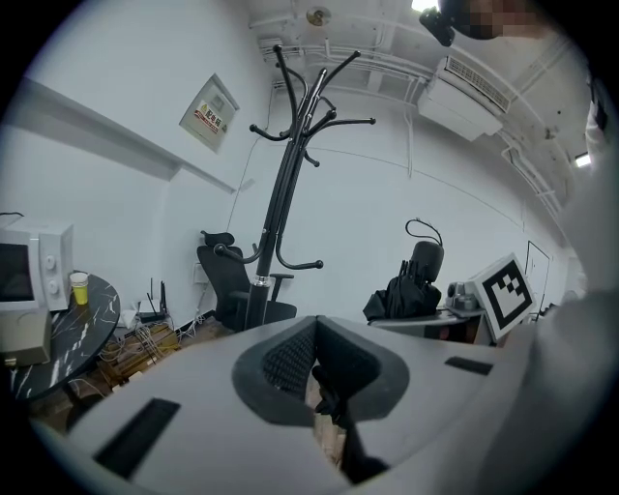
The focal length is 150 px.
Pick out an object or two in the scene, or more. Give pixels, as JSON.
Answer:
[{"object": "wall notice", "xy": [210, 111]}]

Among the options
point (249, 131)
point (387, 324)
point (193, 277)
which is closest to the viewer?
point (387, 324)

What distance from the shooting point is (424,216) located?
1.287 meters

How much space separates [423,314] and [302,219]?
52.57 inches

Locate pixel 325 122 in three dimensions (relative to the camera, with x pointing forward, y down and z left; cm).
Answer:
(26.1, -26.9, -2.8)

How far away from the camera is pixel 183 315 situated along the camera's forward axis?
3.223 ft

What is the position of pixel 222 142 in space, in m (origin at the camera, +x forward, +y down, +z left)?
(1.021, -0.923, 0.798)

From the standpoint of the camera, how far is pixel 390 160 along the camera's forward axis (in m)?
1.319

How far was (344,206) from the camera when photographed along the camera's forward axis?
4.495 ft

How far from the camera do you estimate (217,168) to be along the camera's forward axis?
1.046 metres

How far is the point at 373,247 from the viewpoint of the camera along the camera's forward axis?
1.343m

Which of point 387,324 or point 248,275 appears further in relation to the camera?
point 248,275

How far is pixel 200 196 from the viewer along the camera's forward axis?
40.10 inches

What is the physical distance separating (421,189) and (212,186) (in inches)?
81.04

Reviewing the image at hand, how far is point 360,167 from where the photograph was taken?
1.354 metres

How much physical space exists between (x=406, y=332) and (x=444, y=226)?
5.835ft

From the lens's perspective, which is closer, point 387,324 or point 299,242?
point 387,324

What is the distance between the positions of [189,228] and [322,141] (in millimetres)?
1550
